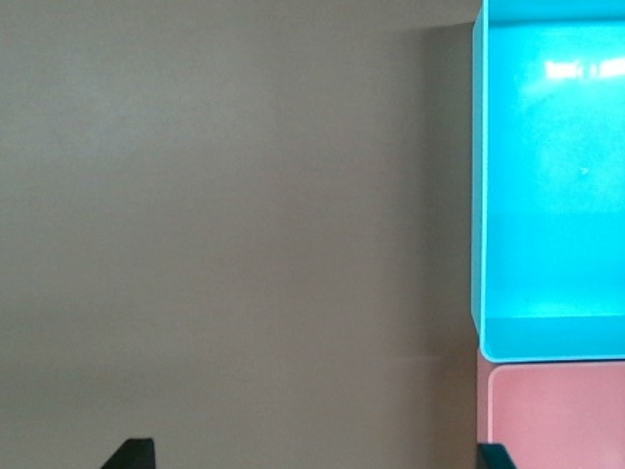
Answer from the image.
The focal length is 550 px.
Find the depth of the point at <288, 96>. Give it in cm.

Approximately 55.2 cm

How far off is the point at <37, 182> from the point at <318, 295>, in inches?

Approximately 12.4 in

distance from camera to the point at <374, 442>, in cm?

Approximately 59.0 cm

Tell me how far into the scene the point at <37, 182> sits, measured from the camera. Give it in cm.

Approximately 59.2 cm

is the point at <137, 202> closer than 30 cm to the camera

Nope

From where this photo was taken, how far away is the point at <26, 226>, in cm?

Approximately 59.9 cm

